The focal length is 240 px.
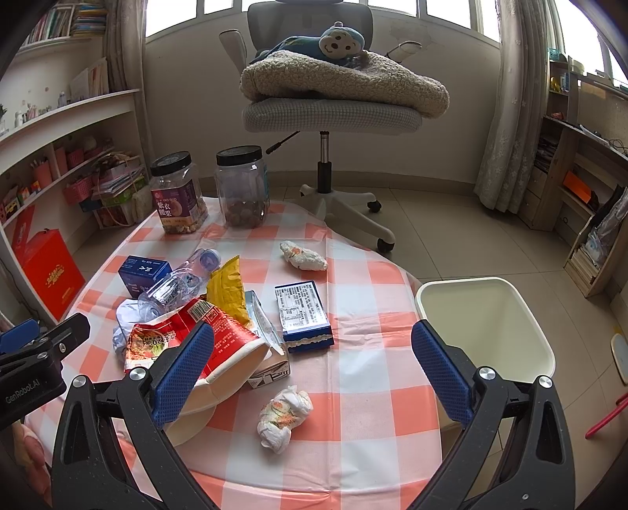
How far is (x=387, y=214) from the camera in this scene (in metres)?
1.094

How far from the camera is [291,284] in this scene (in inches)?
13.59

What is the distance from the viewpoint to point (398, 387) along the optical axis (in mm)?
234

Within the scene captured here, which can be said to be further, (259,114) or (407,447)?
(259,114)

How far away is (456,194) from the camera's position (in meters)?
1.337

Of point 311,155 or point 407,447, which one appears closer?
point 407,447

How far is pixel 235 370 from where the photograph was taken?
0.188m

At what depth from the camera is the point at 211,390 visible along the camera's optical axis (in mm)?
173

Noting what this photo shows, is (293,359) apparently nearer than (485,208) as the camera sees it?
Yes

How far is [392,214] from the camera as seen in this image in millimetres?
1102

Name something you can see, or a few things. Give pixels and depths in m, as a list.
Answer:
- cream bin (487, 325): 0.386 m
- grey office chair (329, 114): 0.464 m
- flat blue box (304, 314): 0.298 m

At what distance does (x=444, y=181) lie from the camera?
1300mm

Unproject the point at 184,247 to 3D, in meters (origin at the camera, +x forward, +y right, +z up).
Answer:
(0.445, -0.265, 0.018)

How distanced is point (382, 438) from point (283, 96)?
2.180 feet

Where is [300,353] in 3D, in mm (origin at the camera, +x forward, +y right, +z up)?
(276, -17, -117)

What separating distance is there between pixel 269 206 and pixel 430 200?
1.037 m

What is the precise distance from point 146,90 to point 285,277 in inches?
57.19

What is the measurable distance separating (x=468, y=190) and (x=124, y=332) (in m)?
1.723
